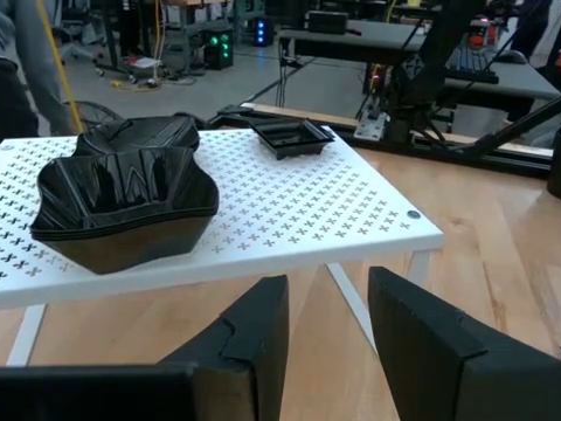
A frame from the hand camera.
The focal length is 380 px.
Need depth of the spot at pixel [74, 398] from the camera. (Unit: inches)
Around 1.4 inches.
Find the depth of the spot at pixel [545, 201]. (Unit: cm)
That's 58.9 centimetres.
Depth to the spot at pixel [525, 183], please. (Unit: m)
0.644 metres, roughly.
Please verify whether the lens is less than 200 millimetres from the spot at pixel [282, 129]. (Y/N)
N
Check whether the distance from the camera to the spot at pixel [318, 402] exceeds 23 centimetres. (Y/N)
Y
